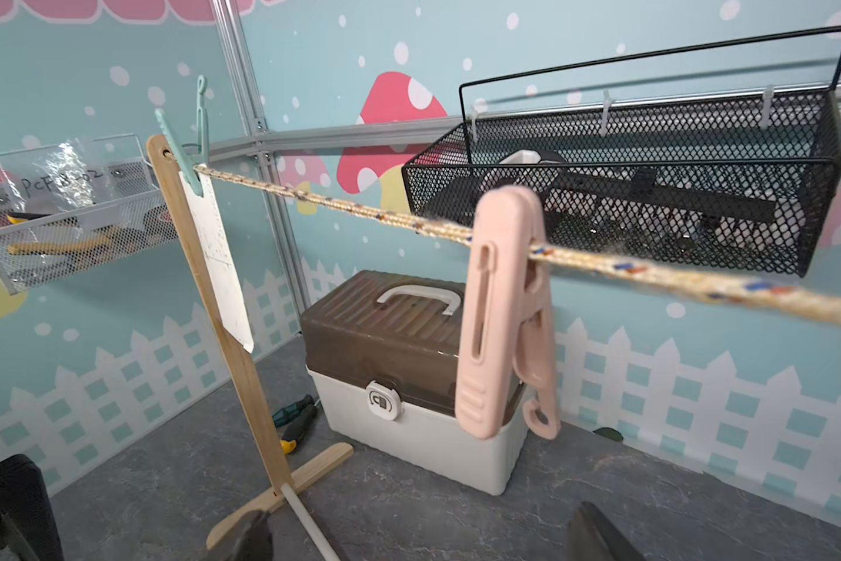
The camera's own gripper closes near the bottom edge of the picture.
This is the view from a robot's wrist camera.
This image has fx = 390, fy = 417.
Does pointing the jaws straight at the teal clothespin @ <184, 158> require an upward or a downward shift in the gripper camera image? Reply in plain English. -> In the picture, up.
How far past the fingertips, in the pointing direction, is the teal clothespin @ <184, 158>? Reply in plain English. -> The teal clothespin @ <184, 158>: 9.9 inches.
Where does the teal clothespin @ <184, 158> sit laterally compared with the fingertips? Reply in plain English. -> Roughly 6.9 inches to the left for the teal clothespin @ <184, 158>.
